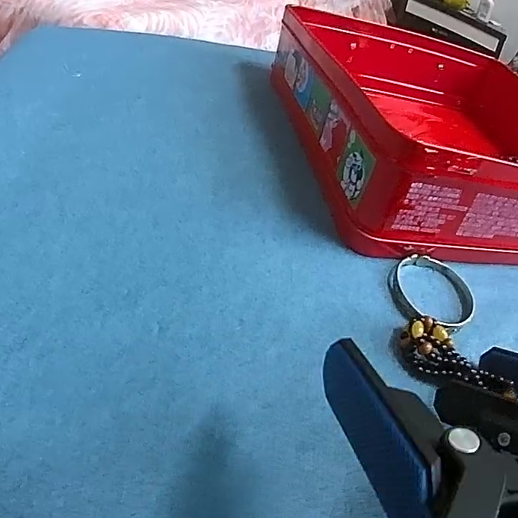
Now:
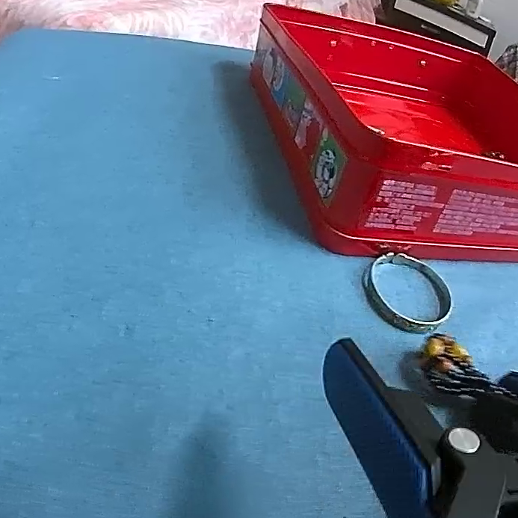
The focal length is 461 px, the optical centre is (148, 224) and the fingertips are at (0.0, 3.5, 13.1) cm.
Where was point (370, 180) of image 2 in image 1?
[397, 182]
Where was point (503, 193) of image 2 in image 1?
out of view
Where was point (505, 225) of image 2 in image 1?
out of view
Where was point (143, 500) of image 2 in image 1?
[176, 499]
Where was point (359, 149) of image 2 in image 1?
[387, 151]
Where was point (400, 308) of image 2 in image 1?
[425, 309]
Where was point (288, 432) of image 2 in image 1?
[324, 429]
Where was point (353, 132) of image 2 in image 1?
[382, 134]
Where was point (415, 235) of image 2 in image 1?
[439, 237]
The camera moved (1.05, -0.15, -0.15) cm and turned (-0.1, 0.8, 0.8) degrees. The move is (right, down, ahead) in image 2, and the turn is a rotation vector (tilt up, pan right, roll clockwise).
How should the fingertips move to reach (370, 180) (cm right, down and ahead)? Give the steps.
Same point in image 1: (397, 182)
Lens distortion: too large to triangulate
Depth by eye ≈ 18.9 cm
Right of the camera ≈ 9.9 cm
Down from the camera ≈ -1.9 cm
Offset = (right, down, depth) − fingertips = (9.9, -1.9, 18.9) − (0.0, 3.5, 13.1) = (9.9, -5.4, 5.8) cm
Between the fingers? no
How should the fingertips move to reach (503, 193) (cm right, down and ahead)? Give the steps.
Same point in image 1: out of view, so can't triangulate
Depth by eye ≈ 18.8 cm
Right of the camera ≈ 18.6 cm
Down from the camera ≈ -1.6 cm
Offset = (right, down, depth) − fingertips = (18.6, -1.6, 18.8) − (0.0, 3.5, 13.1) = (18.6, -5.1, 5.7) cm
Between the fingers? no
